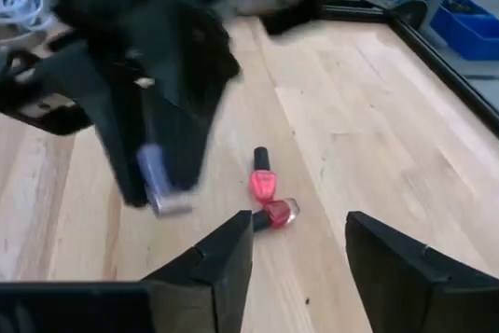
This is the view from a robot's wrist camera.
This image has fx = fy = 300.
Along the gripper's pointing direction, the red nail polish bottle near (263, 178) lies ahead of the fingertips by 7 in.
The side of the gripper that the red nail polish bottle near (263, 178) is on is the left.
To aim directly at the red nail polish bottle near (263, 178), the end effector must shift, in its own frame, down.
